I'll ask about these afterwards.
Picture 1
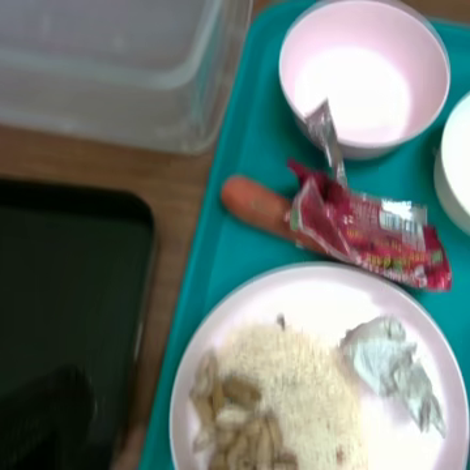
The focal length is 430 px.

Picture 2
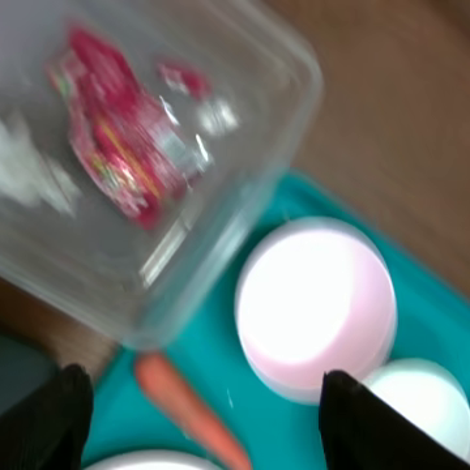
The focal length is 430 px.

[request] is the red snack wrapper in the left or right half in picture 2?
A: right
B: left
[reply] B
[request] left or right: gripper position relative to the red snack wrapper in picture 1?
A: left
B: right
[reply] A
